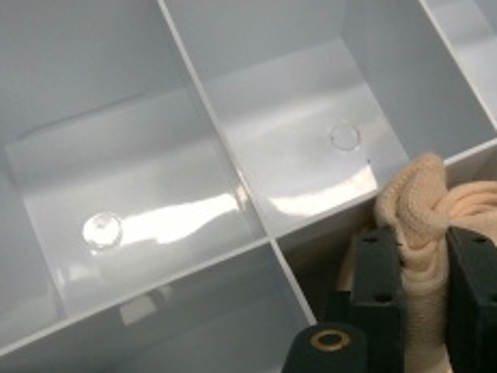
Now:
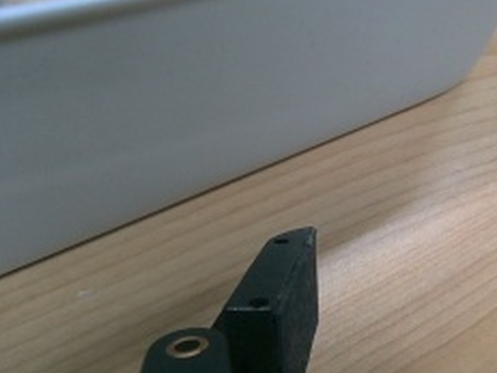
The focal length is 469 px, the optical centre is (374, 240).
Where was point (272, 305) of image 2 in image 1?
on the gripper
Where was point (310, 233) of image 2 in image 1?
on the gripper
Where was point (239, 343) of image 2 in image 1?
on the gripper
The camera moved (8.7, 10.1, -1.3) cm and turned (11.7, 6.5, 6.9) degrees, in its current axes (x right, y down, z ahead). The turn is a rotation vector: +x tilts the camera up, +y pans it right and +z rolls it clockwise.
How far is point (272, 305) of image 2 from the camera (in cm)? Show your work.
In image 1: it moves with the camera, so can't triangulate
Depth ≈ 7.3 cm
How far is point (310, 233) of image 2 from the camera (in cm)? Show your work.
In image 1: it moves with the camera, so can't triangulate
Depth ≈ 9.9 cm
